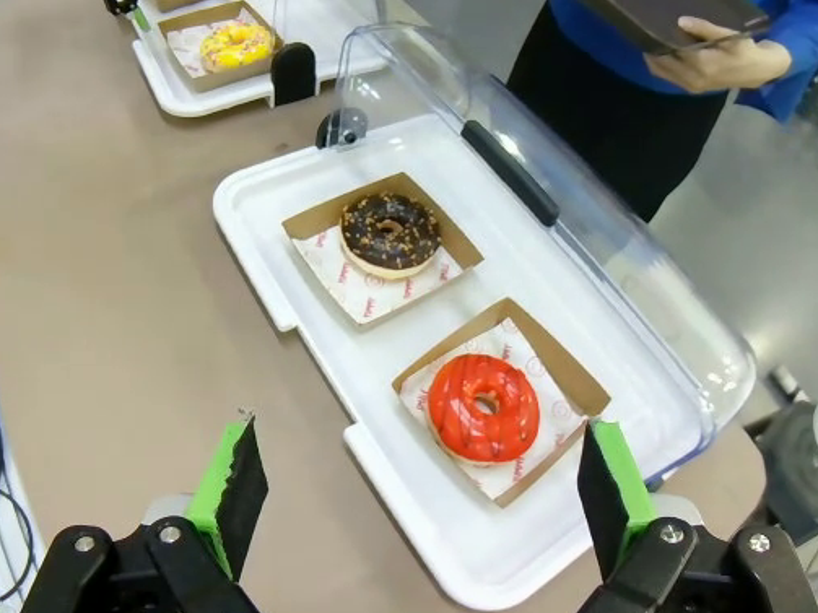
the chocolate donut seen at (387, 231) broader than 40mm
yes
Does the red donut seen at (482, 402) fit in 40mm of space side to side?
no
Depth reading at the chocolate donut seen at (387, 231)? No need to be exact.
approx. 540mm
Length of the straight line joining the red donut seen at (482, 402) and the chocolate donut seen at (387, 231)? No need to be exact.
approx. 181mm
